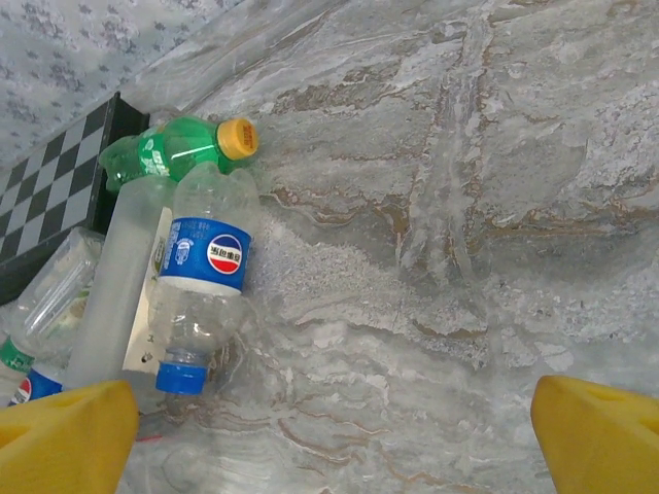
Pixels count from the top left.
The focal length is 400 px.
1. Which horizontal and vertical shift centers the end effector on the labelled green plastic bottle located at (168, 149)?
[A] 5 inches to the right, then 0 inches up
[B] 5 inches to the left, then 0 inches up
[B]
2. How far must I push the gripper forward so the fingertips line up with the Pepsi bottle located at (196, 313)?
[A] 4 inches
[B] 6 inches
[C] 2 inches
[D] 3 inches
[B]
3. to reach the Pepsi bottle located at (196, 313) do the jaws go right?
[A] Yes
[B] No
[B]
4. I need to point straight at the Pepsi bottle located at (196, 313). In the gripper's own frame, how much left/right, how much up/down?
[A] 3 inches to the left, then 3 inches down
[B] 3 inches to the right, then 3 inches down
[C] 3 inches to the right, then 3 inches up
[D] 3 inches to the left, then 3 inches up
[A]
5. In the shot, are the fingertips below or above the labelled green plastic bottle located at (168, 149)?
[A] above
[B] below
[B]
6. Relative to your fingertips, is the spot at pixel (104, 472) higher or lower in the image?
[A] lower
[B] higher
[A]
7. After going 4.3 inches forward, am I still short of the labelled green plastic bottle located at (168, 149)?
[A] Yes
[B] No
[A]
